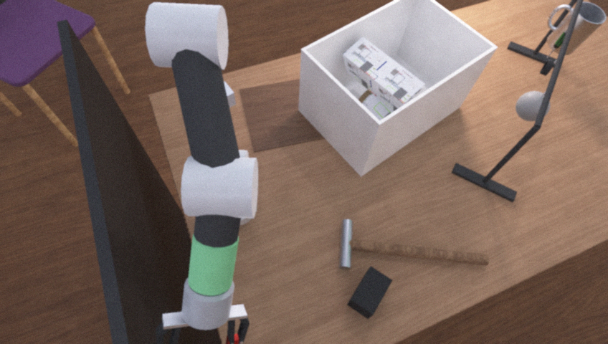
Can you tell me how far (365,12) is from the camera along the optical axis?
2.443m

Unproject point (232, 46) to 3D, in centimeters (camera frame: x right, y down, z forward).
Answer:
(-41.8, -73.4, 224.8)

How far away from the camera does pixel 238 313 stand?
0.560 metres

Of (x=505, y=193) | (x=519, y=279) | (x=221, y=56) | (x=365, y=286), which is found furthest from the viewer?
(x=505, y=193)

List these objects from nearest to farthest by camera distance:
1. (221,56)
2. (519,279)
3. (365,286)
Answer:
(221,56)
(365,286)
(519,279)

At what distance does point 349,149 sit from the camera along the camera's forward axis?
936 mm

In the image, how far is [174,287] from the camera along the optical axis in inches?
37.89

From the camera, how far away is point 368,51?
0.931 metres

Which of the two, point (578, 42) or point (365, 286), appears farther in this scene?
point (578, 42)

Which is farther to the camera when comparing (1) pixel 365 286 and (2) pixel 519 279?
(2) pixel 519 279

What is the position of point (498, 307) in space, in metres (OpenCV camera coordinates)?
(0.804, 0.558, 1.583)

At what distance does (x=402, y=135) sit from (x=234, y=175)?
59.4 cm

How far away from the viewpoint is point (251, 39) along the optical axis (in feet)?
7.489

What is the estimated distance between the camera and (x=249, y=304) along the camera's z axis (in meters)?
0.806

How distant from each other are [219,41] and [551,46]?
994 millimetres

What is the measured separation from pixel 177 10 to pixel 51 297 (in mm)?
1551

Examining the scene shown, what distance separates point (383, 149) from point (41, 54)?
4.801 ft

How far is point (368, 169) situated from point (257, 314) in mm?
433

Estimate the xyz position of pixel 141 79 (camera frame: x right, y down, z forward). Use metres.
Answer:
(-0.889, -0.504, 2.098)

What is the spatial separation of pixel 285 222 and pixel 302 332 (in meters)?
0.243

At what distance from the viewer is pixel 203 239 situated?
471 millimetres

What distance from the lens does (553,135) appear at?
3.461 ft

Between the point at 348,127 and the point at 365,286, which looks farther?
the point at 348,127
